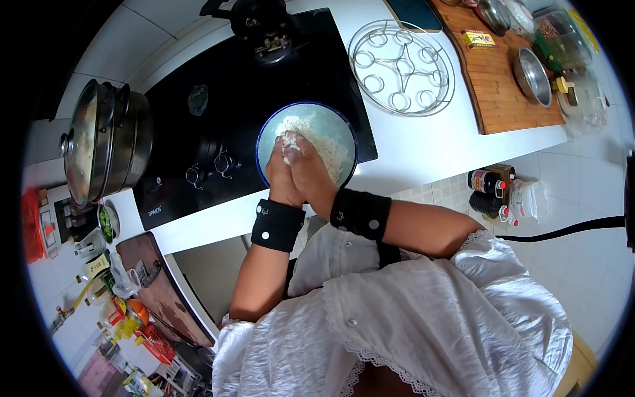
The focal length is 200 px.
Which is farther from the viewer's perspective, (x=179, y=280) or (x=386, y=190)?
(x=179, y=280)

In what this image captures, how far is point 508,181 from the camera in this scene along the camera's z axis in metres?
0.968

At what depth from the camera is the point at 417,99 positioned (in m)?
0.401

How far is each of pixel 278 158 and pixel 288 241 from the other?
0.117 meters

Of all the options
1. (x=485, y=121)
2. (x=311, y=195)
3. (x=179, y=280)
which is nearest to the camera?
(x=311, y=195)

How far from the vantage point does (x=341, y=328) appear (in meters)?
0.147

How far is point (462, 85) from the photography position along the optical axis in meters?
0.399

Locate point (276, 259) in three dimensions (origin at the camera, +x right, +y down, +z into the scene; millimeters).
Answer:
(-73, 74, 252)

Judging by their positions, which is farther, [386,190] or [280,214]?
[386,190]

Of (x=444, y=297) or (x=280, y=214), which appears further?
(x=280, y=214)

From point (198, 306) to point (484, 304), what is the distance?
808mm

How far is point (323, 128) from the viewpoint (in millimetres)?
385

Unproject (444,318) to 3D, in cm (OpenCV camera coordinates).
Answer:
(9.1, 9.5, 12.8)

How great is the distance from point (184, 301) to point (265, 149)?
1.974 feet

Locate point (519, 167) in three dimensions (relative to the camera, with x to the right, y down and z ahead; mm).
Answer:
(1327, -247, 962)

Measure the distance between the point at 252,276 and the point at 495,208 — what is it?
4.606 ft

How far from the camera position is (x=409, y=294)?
6.25 inches

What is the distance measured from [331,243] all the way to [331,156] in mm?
172

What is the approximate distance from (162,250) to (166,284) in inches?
4.74

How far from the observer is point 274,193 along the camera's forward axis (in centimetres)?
26.2

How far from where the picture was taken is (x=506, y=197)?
1.028m

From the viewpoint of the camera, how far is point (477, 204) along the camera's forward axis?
4.060 feet

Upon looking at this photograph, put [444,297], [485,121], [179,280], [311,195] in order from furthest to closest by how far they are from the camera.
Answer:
[179,280]
[485,121]
[311,195]
[444,297]
